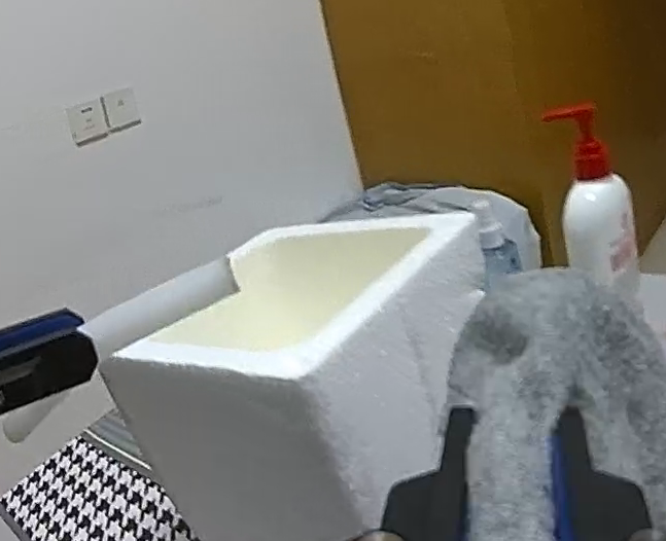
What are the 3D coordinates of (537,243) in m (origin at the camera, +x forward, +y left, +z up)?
(1.543, -0.518, 0.070)

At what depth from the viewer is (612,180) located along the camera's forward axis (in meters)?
0.41

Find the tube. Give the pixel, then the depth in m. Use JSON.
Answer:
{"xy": [158, 300], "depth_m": 0.214}

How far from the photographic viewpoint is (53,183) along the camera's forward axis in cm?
123.7

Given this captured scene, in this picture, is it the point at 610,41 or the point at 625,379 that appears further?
the point at 610,41

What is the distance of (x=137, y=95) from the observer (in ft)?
4.47

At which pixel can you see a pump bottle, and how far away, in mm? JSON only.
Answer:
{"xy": [600, 216], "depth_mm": 399}

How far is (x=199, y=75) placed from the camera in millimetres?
1475

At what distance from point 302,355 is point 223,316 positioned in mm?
165

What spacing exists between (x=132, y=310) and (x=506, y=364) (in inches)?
5.46

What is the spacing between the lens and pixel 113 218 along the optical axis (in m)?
1.35

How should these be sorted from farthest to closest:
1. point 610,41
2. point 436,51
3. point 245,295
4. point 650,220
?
1. point 650,220
2. point 610,41
3. point 436,51
4. point 245,295

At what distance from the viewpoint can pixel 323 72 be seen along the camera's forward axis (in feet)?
5.81

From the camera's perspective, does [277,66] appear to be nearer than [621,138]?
Yes

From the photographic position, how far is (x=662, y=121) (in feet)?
7.88

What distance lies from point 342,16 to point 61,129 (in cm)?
87.3

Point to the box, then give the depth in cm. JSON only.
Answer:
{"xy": [294, 375], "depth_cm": 24.3}

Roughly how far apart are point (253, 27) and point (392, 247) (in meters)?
1.36

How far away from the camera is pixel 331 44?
5.835ft

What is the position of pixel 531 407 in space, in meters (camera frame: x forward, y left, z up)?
(0.109, -0.035, -0.025)

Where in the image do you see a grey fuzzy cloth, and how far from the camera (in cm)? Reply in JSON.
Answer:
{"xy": [574, 375], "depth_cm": 11.4}
